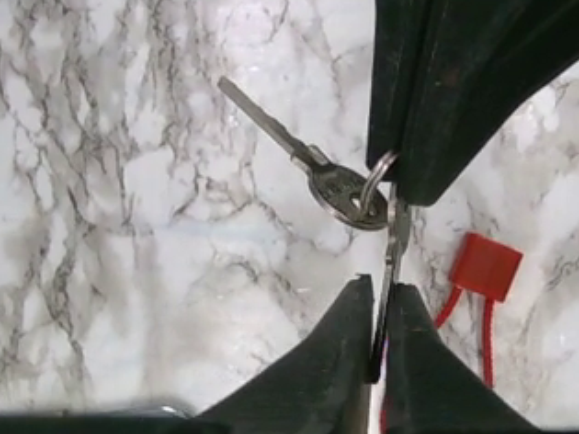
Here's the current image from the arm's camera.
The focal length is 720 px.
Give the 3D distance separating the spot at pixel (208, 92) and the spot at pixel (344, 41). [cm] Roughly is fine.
It comes to 8 cm.

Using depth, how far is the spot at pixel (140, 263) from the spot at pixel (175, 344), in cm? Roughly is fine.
Best guess: 5 cm.

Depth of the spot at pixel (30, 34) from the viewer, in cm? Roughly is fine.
Looks like 43 cm.

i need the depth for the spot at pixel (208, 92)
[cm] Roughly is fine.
About 42 cm.

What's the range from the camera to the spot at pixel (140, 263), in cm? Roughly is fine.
I'd say 42 cm.

